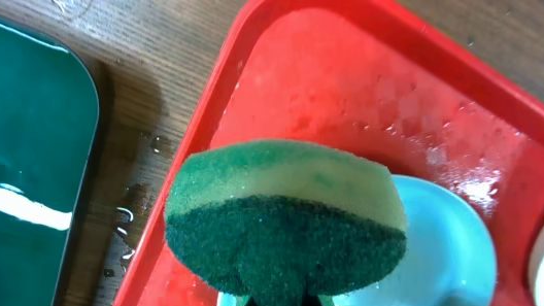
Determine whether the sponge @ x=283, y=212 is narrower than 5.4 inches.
yes
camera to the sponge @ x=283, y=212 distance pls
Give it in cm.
Maybe 7.4 centimeters.
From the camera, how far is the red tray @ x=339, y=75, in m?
It's 0.183 meters away.
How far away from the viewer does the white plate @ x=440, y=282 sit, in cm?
Depth: 24.0 centimeters.
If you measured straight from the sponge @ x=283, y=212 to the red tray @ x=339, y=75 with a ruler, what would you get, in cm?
13.1 centimeters or so.
